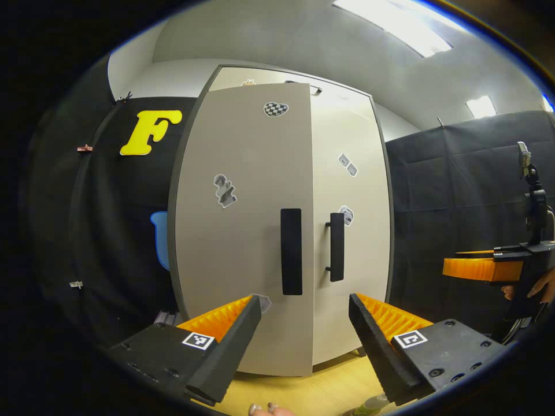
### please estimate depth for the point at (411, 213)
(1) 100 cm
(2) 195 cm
1

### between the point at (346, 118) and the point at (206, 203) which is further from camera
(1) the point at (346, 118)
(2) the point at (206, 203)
1

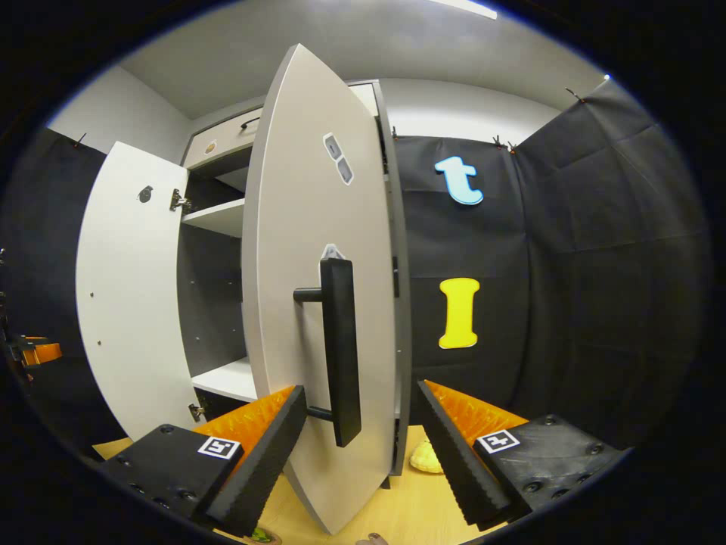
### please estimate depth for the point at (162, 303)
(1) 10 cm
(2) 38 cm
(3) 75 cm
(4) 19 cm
2

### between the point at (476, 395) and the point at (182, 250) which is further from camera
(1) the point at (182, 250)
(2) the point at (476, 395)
2

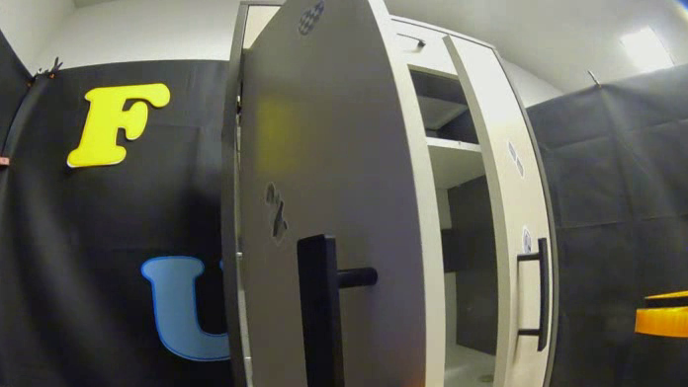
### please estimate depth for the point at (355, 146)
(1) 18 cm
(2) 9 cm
1

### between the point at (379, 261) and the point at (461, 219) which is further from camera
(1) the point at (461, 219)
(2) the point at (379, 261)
1

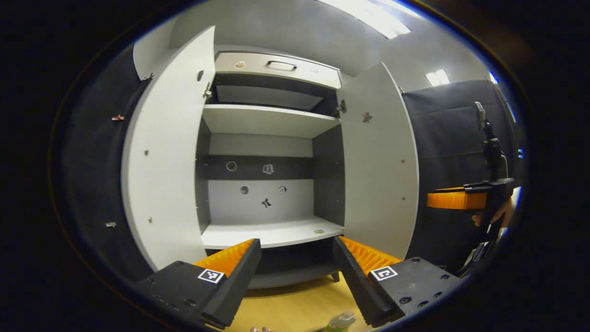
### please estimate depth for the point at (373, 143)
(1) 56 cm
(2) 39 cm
2

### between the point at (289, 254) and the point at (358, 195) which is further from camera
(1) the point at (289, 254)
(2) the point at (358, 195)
1

